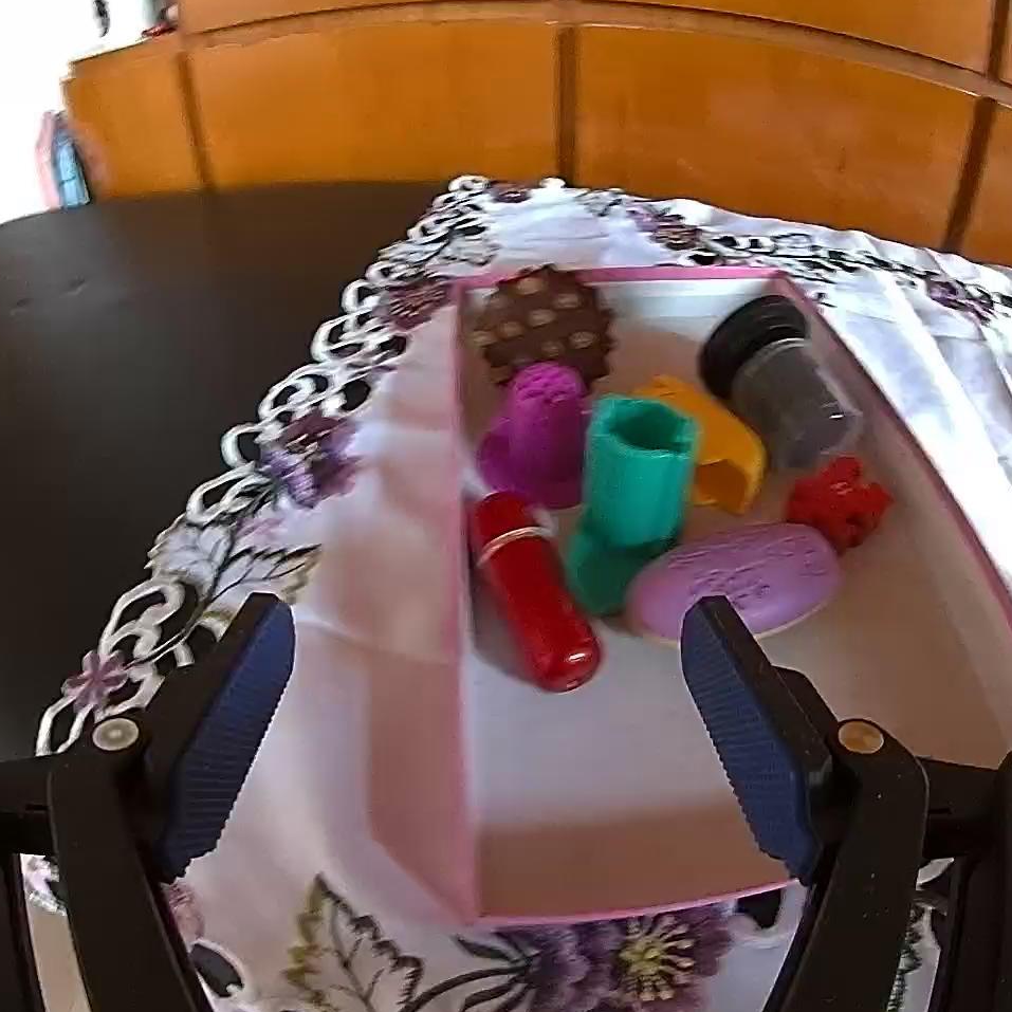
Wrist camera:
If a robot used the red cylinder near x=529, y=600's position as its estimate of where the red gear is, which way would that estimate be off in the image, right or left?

left

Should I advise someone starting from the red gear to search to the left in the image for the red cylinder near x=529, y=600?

yes

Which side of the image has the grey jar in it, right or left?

right

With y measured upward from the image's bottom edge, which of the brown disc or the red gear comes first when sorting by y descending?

the brown disc

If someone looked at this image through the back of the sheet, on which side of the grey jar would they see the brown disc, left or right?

right

